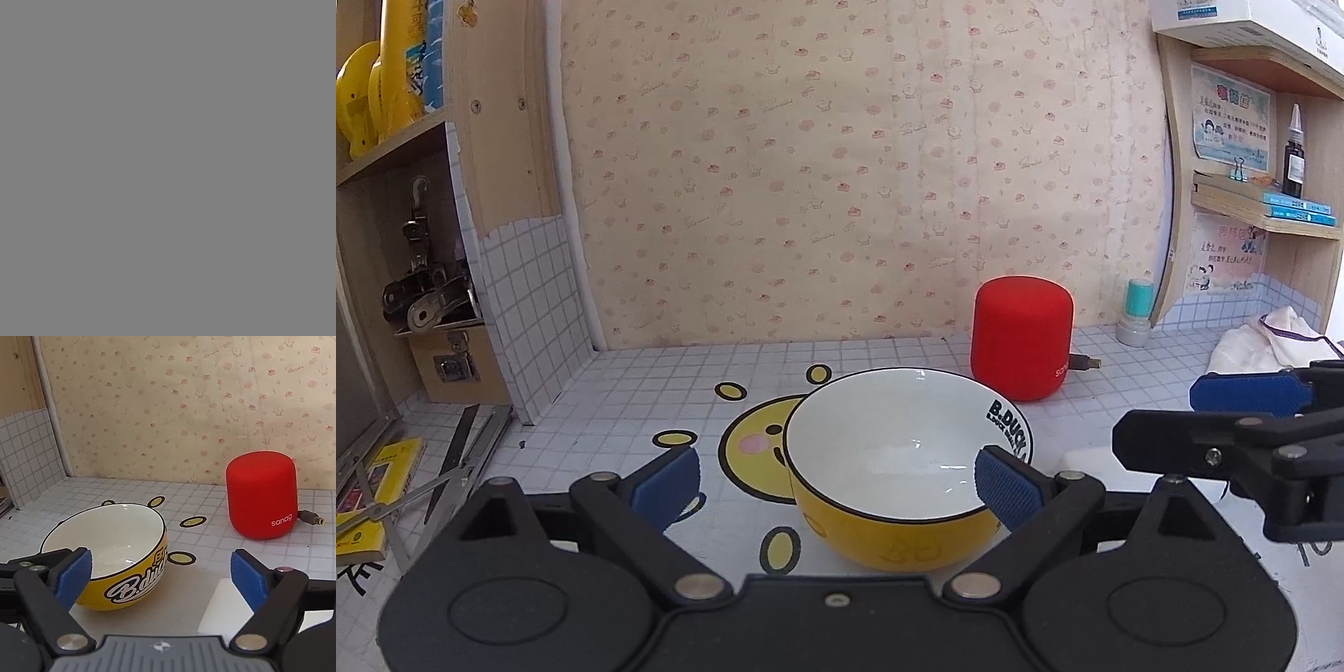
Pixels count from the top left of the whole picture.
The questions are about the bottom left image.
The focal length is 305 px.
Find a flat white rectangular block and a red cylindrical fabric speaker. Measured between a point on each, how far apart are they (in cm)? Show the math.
Flat white rectangular block: pixel (224, 606), depth ~ 22.2 cm
Red cylindrical fabric speaker: pixel (262, 494), depth ~ 29.1 cm
Gap in the image plane ~ 9.8 cm
Depth gap = 29.1 - 22.2 = 6.9 cm
Straight-line distance = sqrt(gap in the image plane**2 + depth gap**2) = sqrt(9.8**2 + 6.9**2) = 12.0 cm
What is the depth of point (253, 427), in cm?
39.5
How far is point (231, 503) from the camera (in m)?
0.327
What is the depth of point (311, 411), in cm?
34.7
